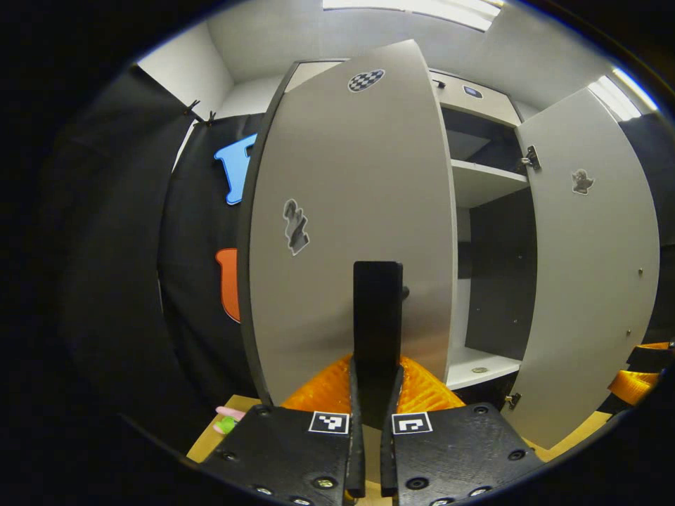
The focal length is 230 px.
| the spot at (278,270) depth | 227 mm |
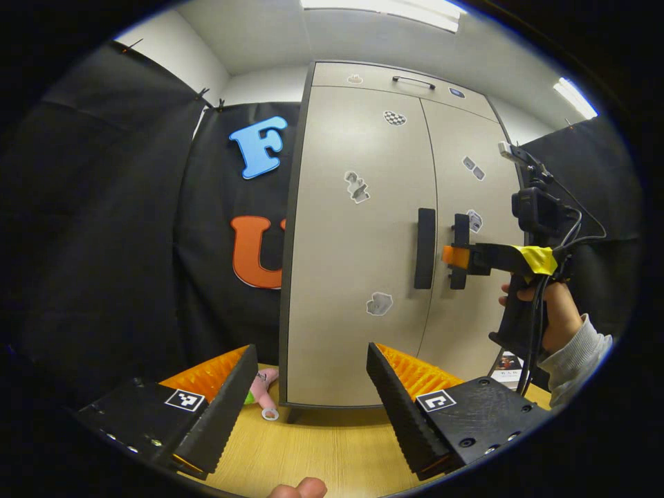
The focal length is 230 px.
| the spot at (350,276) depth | 355 mm |
